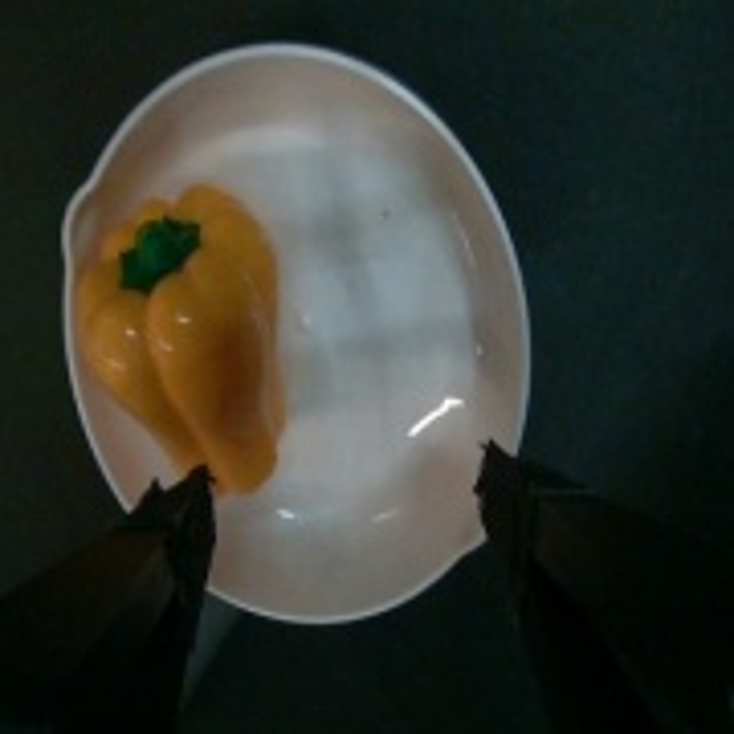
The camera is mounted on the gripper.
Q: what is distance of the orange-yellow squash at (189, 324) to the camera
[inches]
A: 5.6 in
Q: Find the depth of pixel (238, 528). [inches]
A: 7.6 in
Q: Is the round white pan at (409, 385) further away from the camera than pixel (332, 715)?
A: no
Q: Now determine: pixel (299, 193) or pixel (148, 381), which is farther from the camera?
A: pixel (299, 193)
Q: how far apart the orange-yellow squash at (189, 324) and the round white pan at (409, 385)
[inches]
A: 2.8 in
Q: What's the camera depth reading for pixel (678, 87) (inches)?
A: 6.8 in
